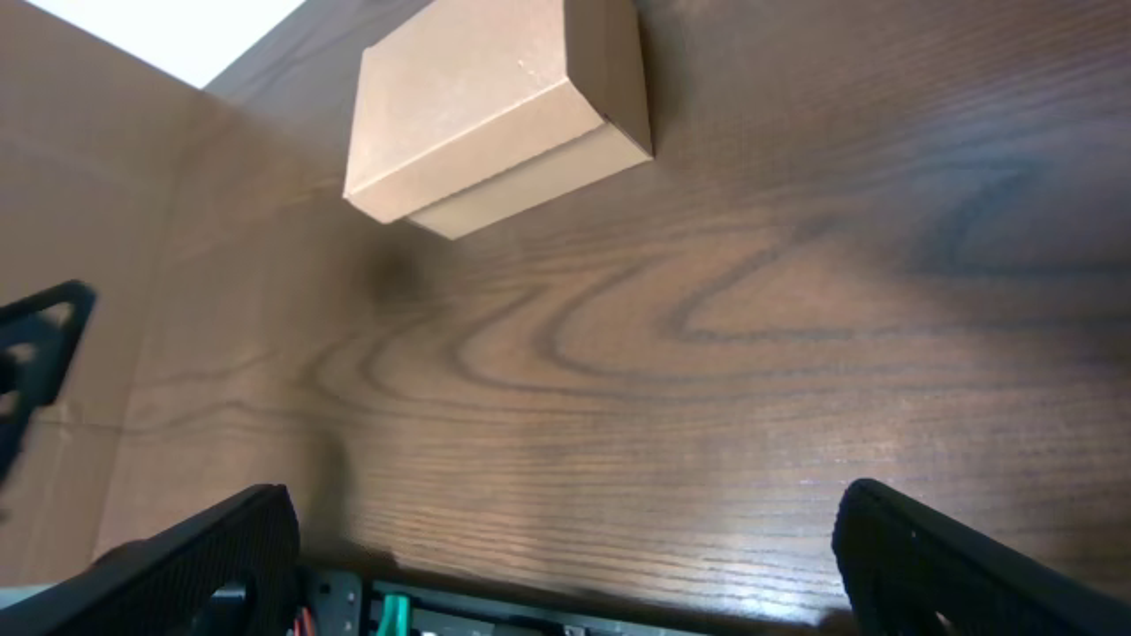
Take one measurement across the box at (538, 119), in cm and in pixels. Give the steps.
True size ≈ 21.6 cm
Opposite edges: (354, 119), (647, 119)
Size in pixels = 647 − 354 = 293 px
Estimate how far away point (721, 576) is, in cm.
29.7
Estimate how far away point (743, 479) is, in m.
0.302
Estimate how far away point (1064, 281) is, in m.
0.242
